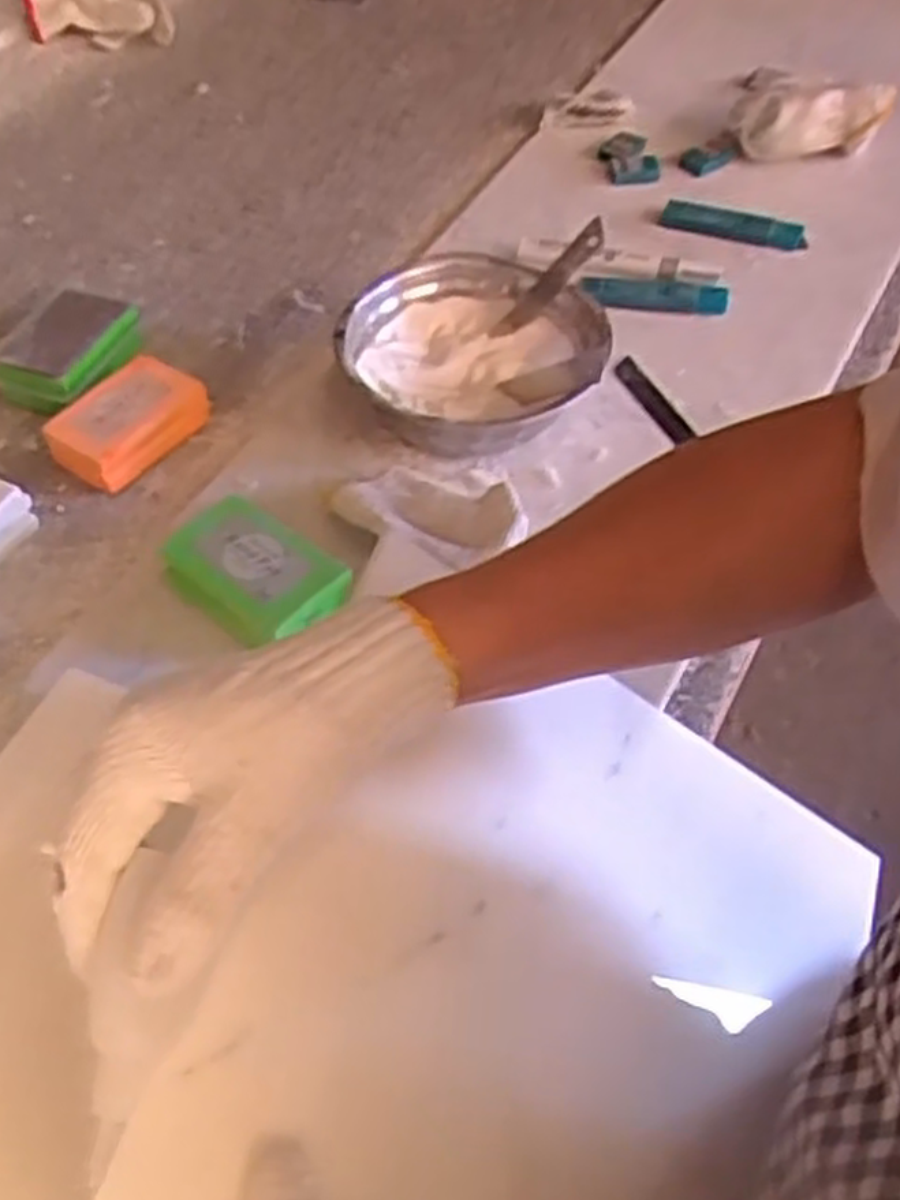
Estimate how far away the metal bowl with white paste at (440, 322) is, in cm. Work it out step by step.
Endpoints: (334, 348), (613, 348)
Real size ≈ 17.6 cm
Size in pixels = 613 − 334 = 279 px
Focal length ≈ 1050 px
Depth = focal length × real size ÷ size in pixels = 1050 × 17.6 ÷ 279 = 66.2 cm
